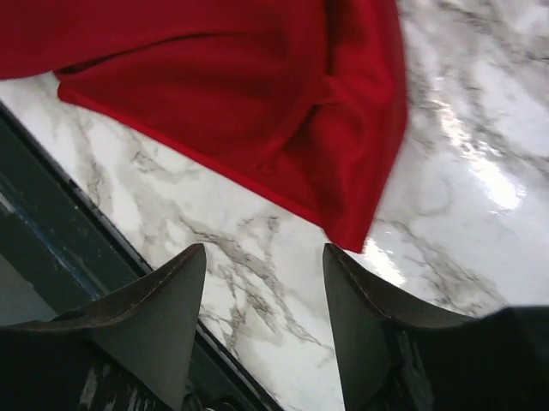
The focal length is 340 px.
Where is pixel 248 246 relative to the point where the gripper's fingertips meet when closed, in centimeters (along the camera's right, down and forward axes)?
(-1.7, 1.2, 12.2)

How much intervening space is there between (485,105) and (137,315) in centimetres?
21.3

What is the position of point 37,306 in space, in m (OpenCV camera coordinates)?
(-0.264, 0.110, 0.366)

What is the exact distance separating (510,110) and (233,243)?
20.8cm

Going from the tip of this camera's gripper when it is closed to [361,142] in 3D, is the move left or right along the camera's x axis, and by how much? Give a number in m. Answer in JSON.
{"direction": "right", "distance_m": 0.051}

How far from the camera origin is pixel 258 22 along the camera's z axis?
18.9 centimetres

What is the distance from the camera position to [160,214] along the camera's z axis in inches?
11.20

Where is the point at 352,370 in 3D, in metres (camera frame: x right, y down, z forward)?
(0.021, 0.046, 0.094)

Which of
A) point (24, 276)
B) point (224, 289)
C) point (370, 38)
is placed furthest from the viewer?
point (24, 276)

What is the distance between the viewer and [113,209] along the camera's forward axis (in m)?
0.30

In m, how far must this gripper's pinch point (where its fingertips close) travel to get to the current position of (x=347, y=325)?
0.06

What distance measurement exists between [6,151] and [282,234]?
10.55 inches

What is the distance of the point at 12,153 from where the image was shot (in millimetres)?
306

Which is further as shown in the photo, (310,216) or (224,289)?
(224,289)

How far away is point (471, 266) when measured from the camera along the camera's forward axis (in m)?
0.23

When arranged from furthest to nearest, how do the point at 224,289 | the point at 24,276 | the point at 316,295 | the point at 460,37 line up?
1. the point at 24,276
2. the point at 224,289
3. the point at 316,295
4. the point at 460,37

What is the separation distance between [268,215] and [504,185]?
15.8cm

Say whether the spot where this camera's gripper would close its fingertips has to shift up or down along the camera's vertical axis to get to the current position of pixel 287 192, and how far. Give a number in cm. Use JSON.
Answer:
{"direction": "up", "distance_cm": 3.0}

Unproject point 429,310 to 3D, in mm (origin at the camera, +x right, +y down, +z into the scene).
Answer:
(34, 23, 75)

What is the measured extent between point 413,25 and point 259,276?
0.678ft

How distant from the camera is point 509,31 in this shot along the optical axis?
0.18m

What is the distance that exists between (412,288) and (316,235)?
80mm

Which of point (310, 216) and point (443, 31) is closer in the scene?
point (443, 31)

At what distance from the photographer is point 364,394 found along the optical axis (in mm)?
82

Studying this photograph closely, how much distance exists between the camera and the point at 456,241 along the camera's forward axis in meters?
0.23

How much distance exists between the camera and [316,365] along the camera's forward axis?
29.4cm

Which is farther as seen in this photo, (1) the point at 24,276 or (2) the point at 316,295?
(1) the point at 24,276
